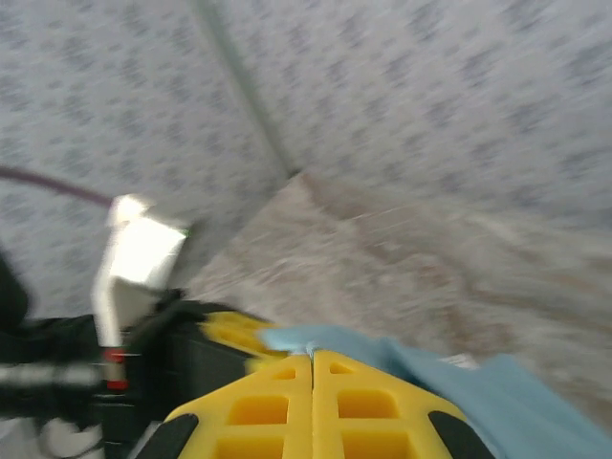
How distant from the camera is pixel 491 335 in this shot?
0.457 meters

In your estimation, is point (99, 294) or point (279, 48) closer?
point (99, 294)

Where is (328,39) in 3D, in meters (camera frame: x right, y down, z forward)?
(0.033, -0.296, 0.577)

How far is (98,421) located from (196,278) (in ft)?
1.970

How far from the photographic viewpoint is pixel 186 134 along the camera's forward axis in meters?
0.748

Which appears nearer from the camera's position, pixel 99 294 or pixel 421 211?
pixel 99 294

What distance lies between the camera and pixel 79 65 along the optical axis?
0.594 m

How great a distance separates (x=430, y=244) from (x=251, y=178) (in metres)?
0.462

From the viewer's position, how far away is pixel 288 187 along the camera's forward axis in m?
0.862

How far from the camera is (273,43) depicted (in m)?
0.664

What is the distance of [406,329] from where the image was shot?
505 mm

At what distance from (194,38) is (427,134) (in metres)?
0.475

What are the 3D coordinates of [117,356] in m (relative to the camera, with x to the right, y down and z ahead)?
(-0.087, 0.058, 0.170)

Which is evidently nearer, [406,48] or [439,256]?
[406,48]

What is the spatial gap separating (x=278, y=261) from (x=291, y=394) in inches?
24.86

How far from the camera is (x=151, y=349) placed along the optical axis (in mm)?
181

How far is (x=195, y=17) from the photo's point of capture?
0.697 m

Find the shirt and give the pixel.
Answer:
(459, 392)
